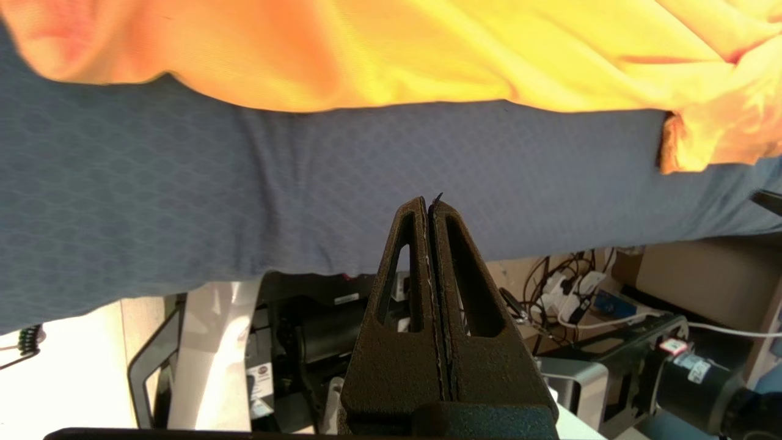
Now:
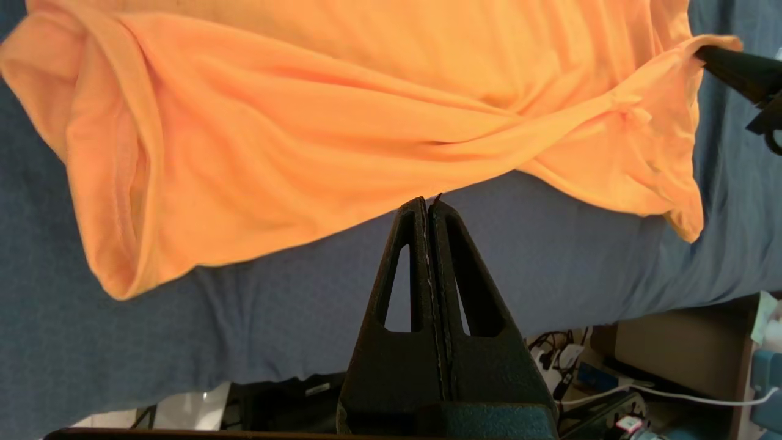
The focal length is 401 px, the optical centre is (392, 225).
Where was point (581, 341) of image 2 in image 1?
[603, 270]
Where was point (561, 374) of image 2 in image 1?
[580, 300]
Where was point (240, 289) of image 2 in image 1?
[295, 142]
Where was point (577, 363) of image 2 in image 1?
[596, 290]
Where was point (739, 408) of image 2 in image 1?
[762, 339]
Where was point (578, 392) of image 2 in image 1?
[594, 318]
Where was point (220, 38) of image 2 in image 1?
out of view
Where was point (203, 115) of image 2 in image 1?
out of view
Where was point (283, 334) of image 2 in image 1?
[341, 213]
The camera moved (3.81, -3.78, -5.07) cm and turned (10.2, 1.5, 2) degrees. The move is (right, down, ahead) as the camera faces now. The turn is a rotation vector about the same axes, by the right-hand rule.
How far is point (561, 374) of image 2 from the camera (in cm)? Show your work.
Same point in image 1: (580, 300)
Lens distortion: small
Corrected for the turn = (580, 300) rotated by (-10.2, -1.5, -2) degrees = (580, 369)
Disparity in x = 580 − 561 = 19 px
Pixels from centre = 580 − 392 = 188 px
Depth = (focal length × move right − pixels from centre × move ahead) ÷ disparity = (401 × 3.81 − 188 × (-5.07)) ÷ 19 = (1527.81 − (-953.16)) ÷ 19 = 2480.97 ÷ 19 = 130.6 cm
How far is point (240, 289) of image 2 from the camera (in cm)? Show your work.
Same point in image 1: (295, 142)
Lens distortion: small
Corrected for the turn = (295, 142) rotated by (-10.2, -1.5, -2) degrees = (284, 218)
Disparity in y = 218 − 289 = -71 px
Pixels from centre = 218 − 225 = -7 px
Depth = (focal length × move down − pixels from centre × move ahead) ÷ disparity = (401 × (-3.78) − (-7) × (-5.07)) ÷ (-71) = (-1515.78 − 35.49) ÷ (-71) = -1551.27 ÷ (-71) = 21.8 cm
